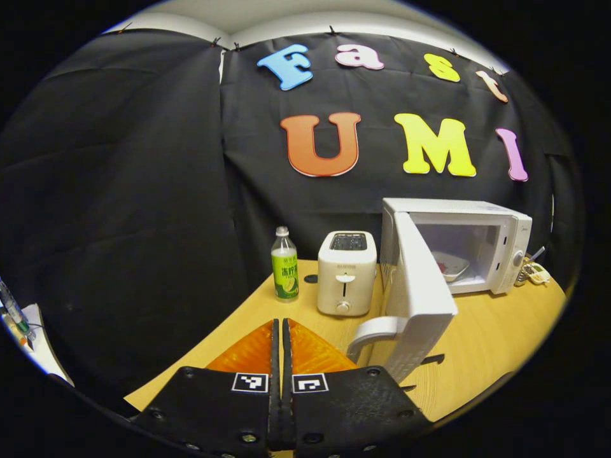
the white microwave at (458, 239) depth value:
46.6 centimeters
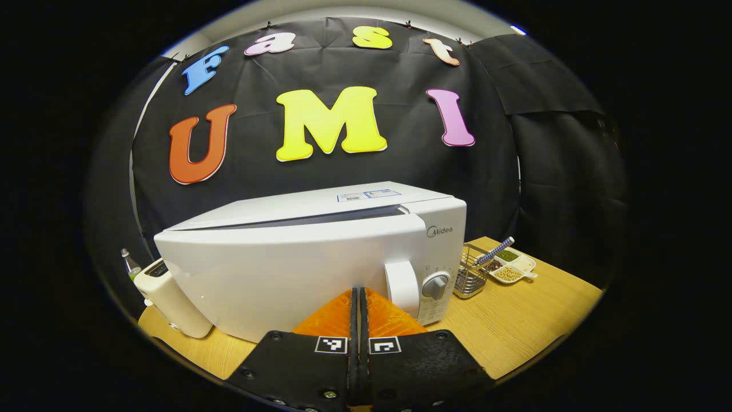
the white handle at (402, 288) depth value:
12.3 centimeters
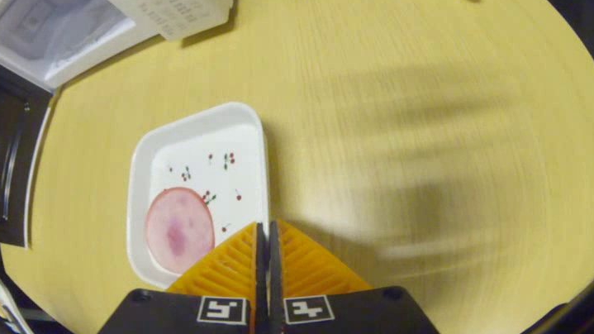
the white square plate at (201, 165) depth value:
19.7 centimeters
